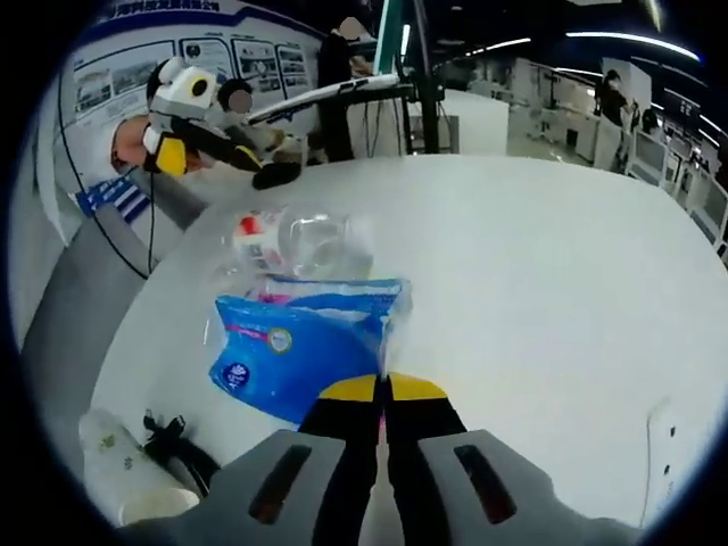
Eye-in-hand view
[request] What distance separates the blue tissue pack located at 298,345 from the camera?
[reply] 12.8 centimetres
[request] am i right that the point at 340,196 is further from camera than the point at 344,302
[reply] yes
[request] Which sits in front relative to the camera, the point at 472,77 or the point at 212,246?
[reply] the point at 212,246
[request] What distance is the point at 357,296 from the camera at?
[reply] 16.4 centimetres
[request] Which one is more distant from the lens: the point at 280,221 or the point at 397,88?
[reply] the point at 397,88
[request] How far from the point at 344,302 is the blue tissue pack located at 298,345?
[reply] 4.4 centimetres
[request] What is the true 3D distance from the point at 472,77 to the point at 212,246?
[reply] 485.0 centimetres
